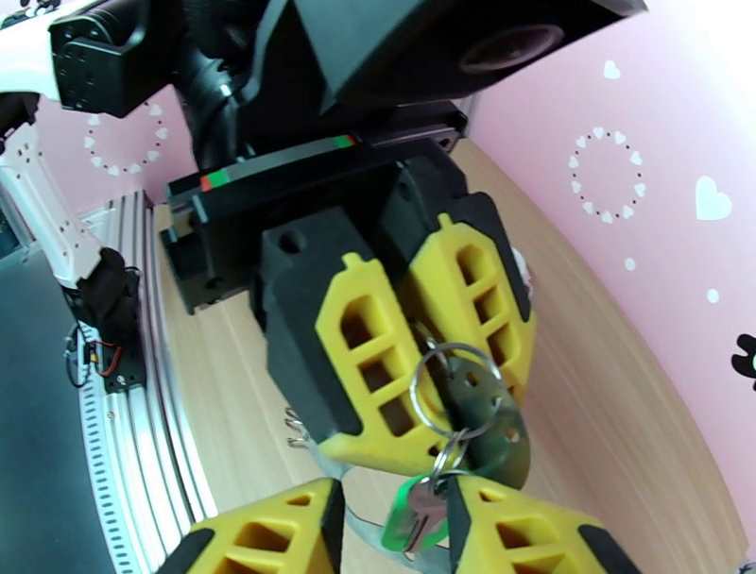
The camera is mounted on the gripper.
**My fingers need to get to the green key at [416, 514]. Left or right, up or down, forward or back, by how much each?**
Right 4 mm / down 12 mm / forward 1 mm

